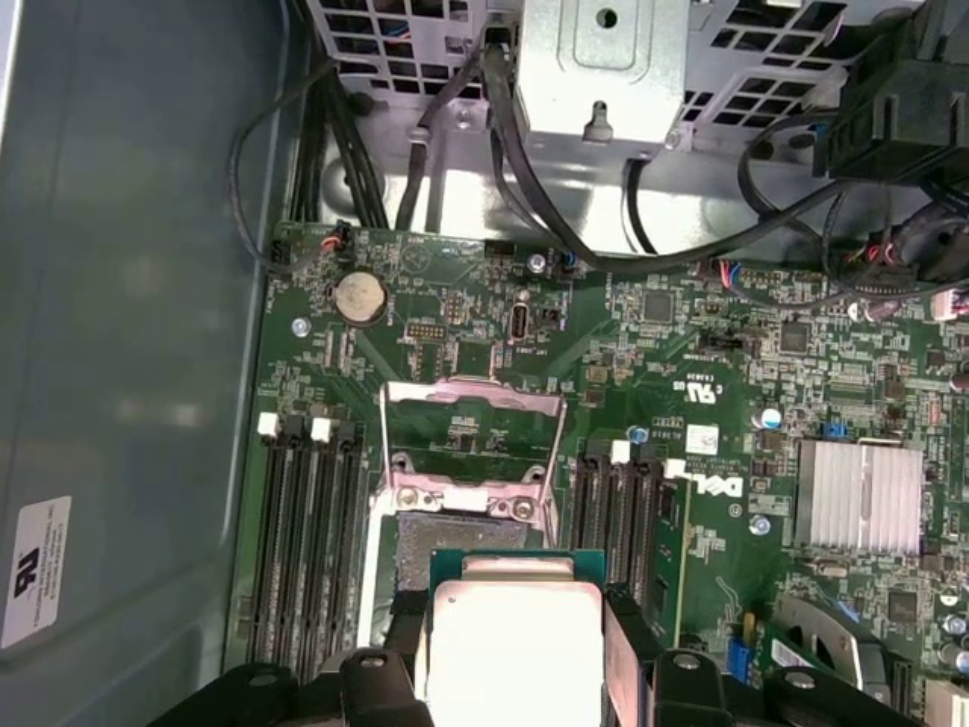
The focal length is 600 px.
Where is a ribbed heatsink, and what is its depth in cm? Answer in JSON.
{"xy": [860, 496], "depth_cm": 23.4}
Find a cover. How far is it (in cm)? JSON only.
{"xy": [471, 396], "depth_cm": 23.8}
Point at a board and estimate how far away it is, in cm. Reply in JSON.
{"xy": [668, 364], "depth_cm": 24.9}
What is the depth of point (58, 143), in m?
0.124
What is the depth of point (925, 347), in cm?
25.0
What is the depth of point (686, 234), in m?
0.266
